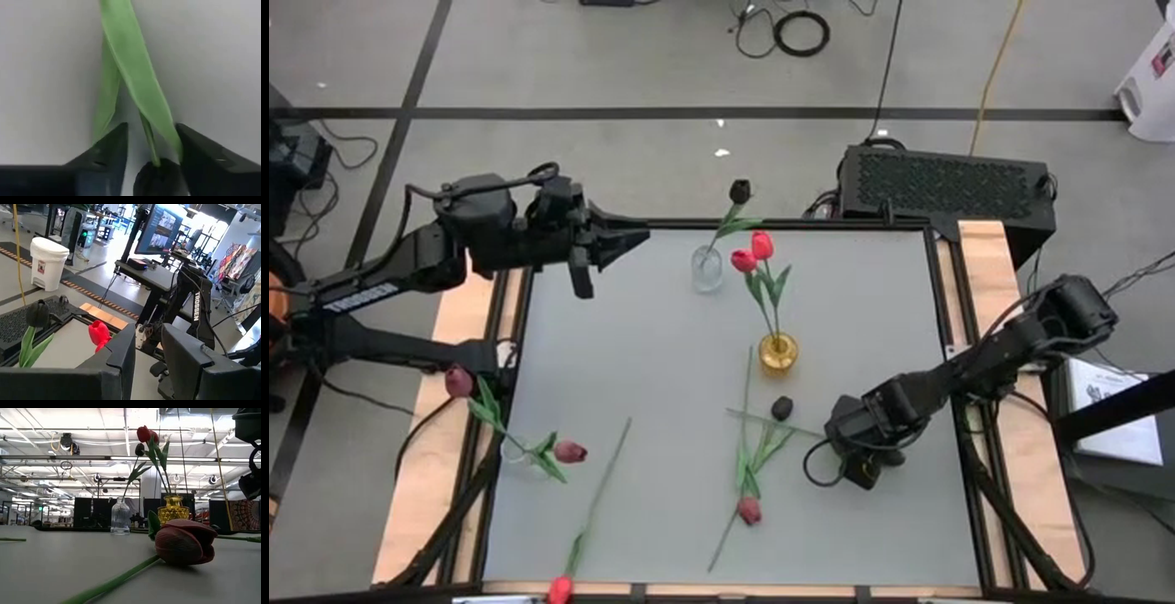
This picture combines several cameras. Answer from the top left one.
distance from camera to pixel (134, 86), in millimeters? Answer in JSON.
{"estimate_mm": 85}
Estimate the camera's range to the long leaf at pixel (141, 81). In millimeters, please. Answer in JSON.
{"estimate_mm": 85}
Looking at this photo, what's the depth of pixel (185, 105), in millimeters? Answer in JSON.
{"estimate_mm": 96}
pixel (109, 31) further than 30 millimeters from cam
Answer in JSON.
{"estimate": true}
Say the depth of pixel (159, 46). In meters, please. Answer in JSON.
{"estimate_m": 0.09}
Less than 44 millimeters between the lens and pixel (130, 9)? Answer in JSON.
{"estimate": false}
